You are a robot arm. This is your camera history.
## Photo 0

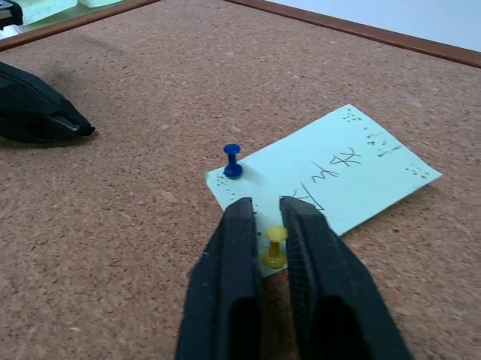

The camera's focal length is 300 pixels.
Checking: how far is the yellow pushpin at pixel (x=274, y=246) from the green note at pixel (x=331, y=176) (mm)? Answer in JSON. {"estimate_mm": 42}
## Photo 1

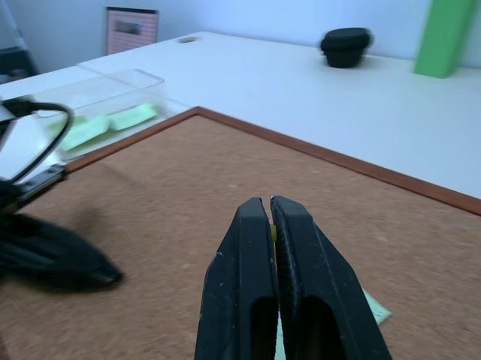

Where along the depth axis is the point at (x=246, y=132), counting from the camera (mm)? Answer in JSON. {"estimate_mm": 332}
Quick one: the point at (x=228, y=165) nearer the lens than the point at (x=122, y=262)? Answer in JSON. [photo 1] {"estimate": false}
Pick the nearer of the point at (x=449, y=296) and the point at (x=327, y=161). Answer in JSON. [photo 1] {"estimate": "point at (x=449, y=296)"}
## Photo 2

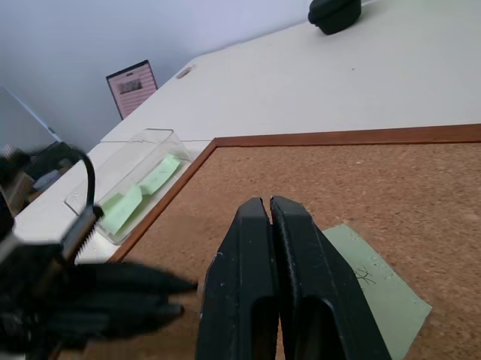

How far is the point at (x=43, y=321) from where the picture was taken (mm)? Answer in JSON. {"estimate_mm": 144}
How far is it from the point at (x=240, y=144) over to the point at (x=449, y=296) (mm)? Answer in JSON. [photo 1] {"estimate_mm": 214}
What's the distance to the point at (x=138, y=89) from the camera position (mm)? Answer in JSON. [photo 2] {"estimate_mm": 947}
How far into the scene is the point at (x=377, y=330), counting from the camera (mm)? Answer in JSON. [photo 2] {"estimate_mm": 55}
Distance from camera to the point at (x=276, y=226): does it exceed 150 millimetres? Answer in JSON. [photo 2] {"estimate": false}
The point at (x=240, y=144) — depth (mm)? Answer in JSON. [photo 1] {"estimate_mm": 311}
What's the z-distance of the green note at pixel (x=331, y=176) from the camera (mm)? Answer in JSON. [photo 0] {"estimate_mm": 117}
